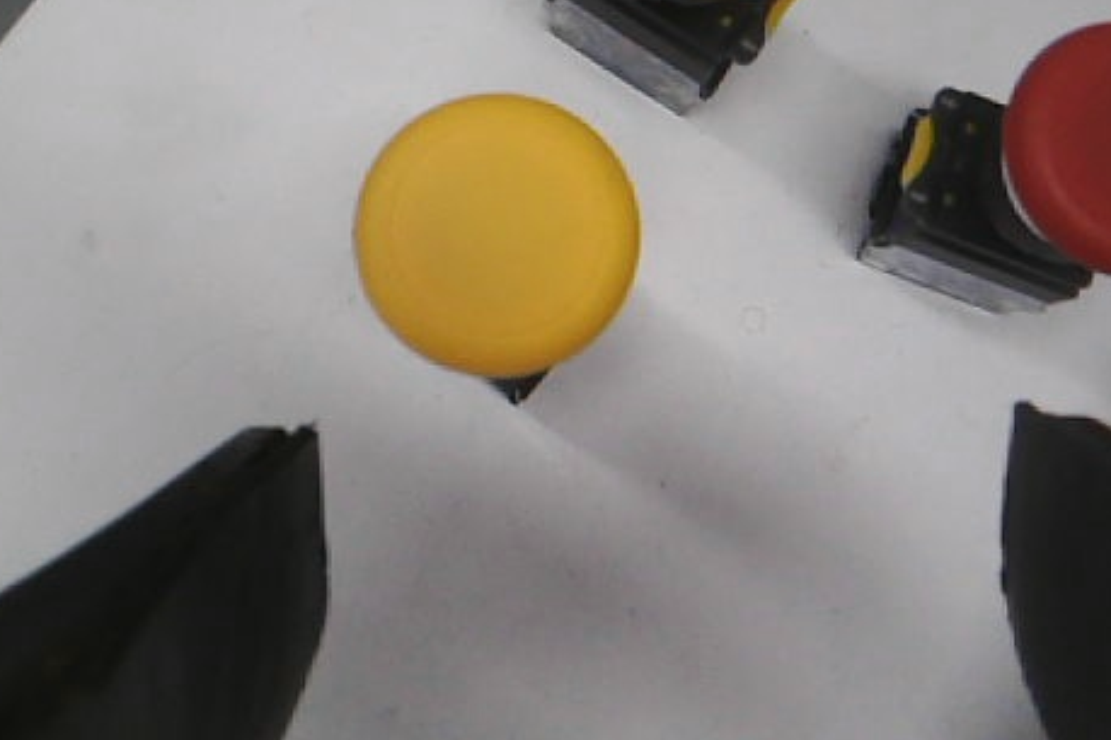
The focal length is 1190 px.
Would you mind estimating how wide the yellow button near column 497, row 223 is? I'd say 3.7 centimeters.
